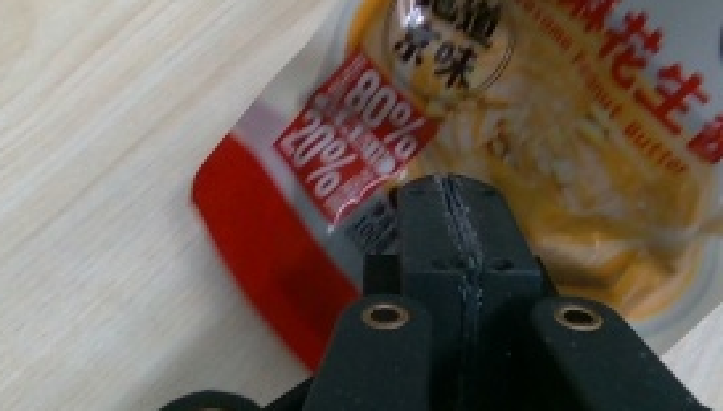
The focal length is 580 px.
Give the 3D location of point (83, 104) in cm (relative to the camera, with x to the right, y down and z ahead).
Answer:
(-7.1, -2.6, 15.0)

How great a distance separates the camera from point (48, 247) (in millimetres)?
137

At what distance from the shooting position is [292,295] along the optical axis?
0.422 ft

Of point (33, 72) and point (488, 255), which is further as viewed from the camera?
point (33, 72)

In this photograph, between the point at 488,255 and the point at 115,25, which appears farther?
the point at 115,25

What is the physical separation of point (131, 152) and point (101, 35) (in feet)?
0.119

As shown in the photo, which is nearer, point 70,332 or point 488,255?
point 488,255

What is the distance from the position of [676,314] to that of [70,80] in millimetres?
154

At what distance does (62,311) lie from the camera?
133 millimetres

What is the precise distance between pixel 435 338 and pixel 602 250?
0.045 m

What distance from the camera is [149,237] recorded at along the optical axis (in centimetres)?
14.0

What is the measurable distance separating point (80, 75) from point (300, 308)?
0.086 meters

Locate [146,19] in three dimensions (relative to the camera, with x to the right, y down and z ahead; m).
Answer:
(-0.059, -0.051, 0.160)

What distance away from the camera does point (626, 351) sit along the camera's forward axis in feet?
0.209

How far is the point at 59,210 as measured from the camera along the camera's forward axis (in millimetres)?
141

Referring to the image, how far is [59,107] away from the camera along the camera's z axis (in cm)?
14.9

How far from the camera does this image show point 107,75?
0.503ft

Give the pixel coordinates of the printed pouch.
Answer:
(573, 96)
